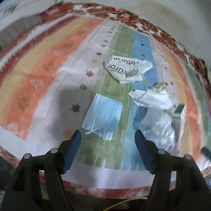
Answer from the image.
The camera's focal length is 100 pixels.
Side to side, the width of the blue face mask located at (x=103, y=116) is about 7.2cm.
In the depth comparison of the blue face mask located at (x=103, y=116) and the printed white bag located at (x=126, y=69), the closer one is the blue face mask.
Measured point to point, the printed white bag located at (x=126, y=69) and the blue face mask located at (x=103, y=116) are 14.3cm apart.
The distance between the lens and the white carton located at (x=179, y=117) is 20.9cm.
